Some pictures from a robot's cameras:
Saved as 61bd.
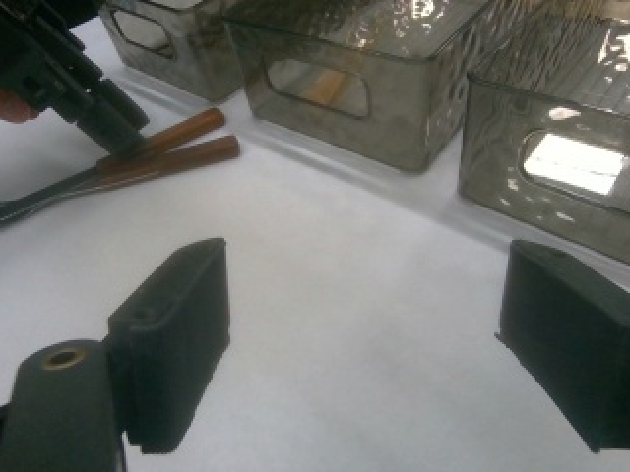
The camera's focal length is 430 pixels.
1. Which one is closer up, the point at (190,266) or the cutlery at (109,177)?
The point at (190,266) is nearer.
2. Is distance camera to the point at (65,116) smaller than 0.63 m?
yes
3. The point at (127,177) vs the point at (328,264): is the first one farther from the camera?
yes
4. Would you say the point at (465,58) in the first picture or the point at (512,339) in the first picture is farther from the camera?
Farther: the point at (465,58) in the first picture
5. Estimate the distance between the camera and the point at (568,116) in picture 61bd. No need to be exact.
Depth: 0.17 m.
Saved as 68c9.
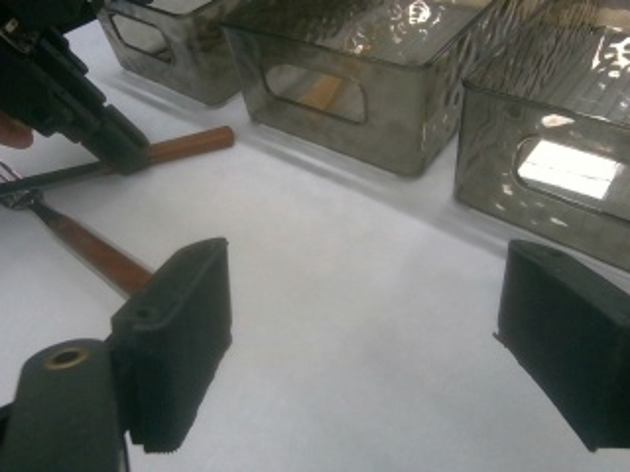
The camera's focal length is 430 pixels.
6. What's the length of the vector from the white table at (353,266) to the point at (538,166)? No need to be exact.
Somewhere around 0.13 m.
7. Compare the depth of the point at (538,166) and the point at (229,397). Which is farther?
It's the point at (538,166).
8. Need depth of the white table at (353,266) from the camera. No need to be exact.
0.23 m, roughly.
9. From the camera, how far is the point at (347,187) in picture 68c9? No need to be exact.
The depth is 0.28 m.
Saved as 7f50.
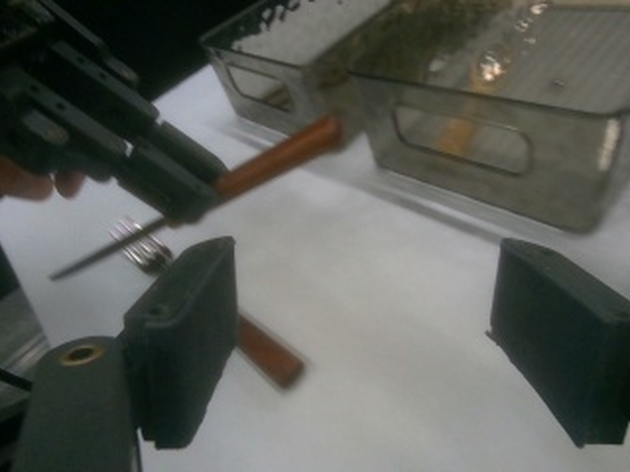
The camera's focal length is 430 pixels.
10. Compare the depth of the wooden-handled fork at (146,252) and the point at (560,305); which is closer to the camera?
It looks like the point at (560,305) is nearer.
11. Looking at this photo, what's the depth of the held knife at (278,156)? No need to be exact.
Around 0.19 m.
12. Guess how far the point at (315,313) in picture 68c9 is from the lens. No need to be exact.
0.22 m, roughly.
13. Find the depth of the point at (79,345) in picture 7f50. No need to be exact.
It's 0.07 m away.
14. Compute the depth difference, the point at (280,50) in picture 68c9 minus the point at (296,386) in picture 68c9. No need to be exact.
The point at (280,50) in picture 68c9 is 0.07 m farther back.
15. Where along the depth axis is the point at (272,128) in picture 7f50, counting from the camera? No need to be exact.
It's about 0.39 m away.
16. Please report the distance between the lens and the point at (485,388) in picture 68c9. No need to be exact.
Roughly 0.18 m.
